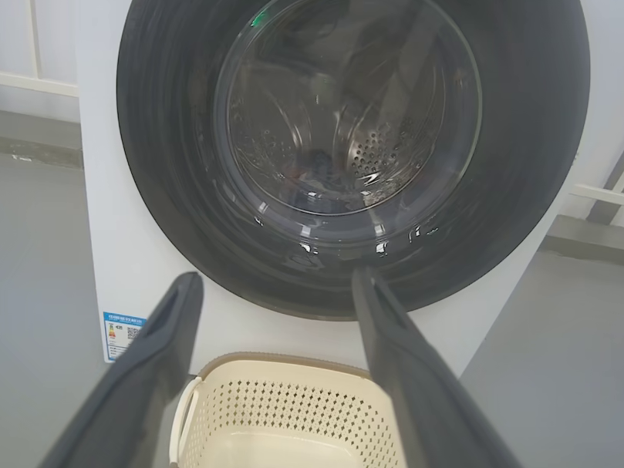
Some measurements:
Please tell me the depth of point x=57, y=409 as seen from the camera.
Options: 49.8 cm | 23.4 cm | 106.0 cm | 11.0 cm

49.8 cm

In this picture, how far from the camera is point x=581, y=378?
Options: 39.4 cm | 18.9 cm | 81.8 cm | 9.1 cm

81.8 cm

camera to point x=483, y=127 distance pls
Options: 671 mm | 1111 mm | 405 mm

405 mm

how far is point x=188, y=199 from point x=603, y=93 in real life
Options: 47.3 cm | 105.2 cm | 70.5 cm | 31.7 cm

47.3 cm

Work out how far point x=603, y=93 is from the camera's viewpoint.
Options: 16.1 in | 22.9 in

16.1 in

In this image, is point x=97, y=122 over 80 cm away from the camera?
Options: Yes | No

No

